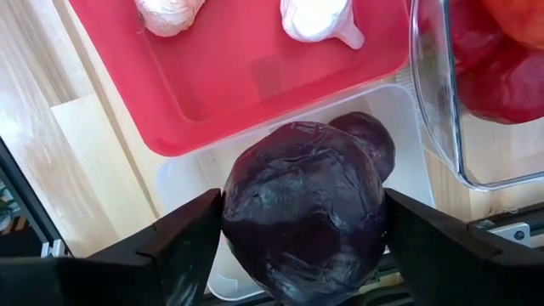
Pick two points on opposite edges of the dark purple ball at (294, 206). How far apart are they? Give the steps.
Actual size ≈ 5.4 cm
Endpoints: (224, 200), (385, 214)
Size in the image = sqrt((385 - 224)^2 + (214 - 200)^2) = 162 px
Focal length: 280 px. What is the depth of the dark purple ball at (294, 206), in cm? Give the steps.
Depth = focal length * actual size / size in the image = 280 * 5.4 / 162 = 9.3 cm
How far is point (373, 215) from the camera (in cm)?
8.9
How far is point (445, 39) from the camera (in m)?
0.133
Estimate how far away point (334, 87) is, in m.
0.199
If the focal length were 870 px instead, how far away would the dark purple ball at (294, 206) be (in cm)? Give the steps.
Depth = focal length * actual size / size in the image = 870 * 5.4 / 162 = 29.0 cm
